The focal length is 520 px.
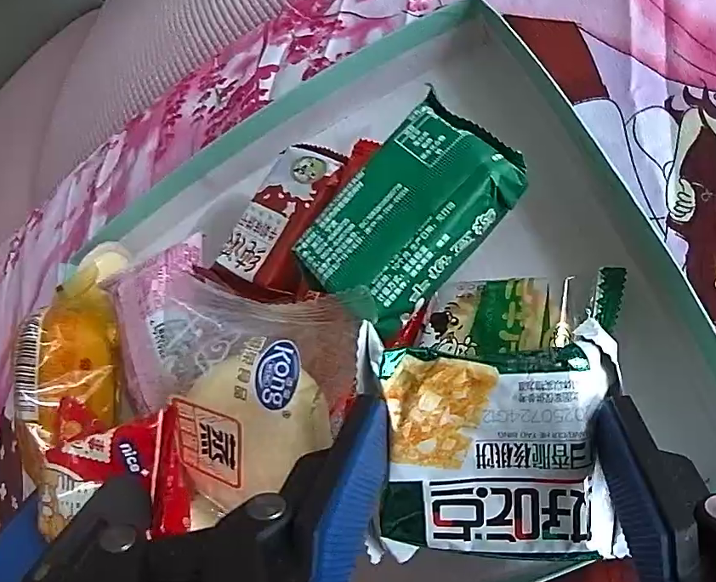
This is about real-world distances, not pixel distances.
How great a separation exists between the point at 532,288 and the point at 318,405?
0.074 m

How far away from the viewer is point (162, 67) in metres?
0.417

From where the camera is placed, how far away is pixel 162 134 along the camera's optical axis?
35.4cm

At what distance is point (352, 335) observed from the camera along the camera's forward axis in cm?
14.1

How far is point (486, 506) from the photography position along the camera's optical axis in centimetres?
11.1

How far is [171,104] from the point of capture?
36.7 cm

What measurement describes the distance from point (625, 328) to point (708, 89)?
113 millimetres

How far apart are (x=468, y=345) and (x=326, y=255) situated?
0.053 meters

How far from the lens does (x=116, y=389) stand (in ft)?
0.726

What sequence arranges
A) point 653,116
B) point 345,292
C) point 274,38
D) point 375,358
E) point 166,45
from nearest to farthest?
point 375,358 < point 345,292 < point 653,116 < point 274,38 < point 166,45

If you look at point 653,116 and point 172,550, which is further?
point 653,116

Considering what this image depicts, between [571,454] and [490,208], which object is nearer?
[571,454]

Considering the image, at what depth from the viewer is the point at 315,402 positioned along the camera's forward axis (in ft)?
0.464

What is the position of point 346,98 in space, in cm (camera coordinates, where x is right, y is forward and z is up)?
(-0.9, 25.5, 9.7)

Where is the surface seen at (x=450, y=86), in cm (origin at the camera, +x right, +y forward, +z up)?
(4.1, 23.6, 9.9)

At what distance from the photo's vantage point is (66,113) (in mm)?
507

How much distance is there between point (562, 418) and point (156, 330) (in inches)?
6.63

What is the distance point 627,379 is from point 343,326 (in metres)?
0.092

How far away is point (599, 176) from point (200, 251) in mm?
184

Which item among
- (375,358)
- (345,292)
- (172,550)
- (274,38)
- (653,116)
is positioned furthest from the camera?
(274,38)

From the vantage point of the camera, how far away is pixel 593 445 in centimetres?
10.7

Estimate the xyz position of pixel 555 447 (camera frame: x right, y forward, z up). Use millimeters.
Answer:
(44, 109, -37)
